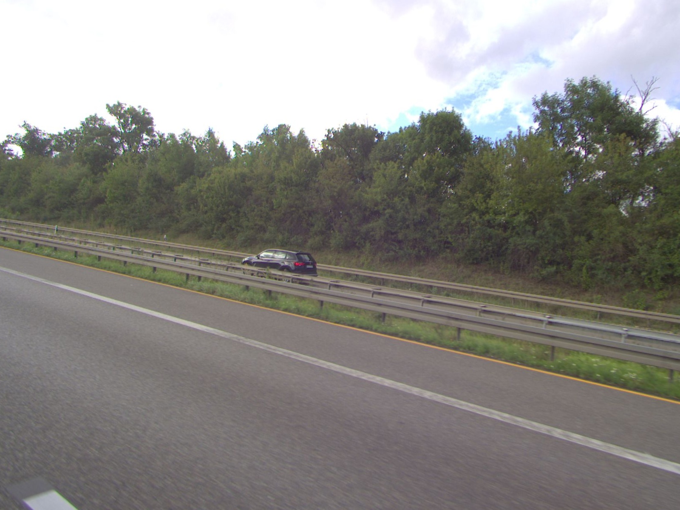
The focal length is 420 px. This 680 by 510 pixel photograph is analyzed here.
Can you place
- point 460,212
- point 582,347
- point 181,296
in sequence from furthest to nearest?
1. point 460,212
2. point 181,296
3. point 582,347

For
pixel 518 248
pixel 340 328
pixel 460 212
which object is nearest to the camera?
pixel 340 328

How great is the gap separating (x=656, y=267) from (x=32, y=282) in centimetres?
2509

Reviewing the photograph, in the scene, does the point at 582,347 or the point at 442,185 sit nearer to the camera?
the point at 582,347

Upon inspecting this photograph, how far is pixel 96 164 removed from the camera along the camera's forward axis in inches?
2730

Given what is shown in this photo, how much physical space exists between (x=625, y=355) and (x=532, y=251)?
60.2 feet

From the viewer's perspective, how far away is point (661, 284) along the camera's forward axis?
20.0m

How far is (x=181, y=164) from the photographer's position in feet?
157

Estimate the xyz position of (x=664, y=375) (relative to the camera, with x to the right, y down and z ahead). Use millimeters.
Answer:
(6383, 2282, 7803)

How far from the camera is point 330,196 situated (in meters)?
31.9

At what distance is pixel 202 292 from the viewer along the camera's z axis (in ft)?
44.3

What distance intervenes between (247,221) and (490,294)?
73.2 ft

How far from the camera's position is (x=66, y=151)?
74.7 m

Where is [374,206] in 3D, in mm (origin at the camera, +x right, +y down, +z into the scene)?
(2591, -3523, 31495)

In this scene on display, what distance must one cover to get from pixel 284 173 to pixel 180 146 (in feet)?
63.8

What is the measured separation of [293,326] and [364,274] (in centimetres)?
1822

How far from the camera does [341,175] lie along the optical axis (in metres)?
34.9

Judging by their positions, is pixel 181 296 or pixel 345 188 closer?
pixel 181 296

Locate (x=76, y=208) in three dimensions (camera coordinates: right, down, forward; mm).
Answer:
(-33266, -5663, 55683)

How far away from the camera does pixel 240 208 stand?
38.8 metres

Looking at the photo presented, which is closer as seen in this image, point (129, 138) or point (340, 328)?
point (340, 328)

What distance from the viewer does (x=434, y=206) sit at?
29.3 metres

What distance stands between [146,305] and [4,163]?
7957 centimetres
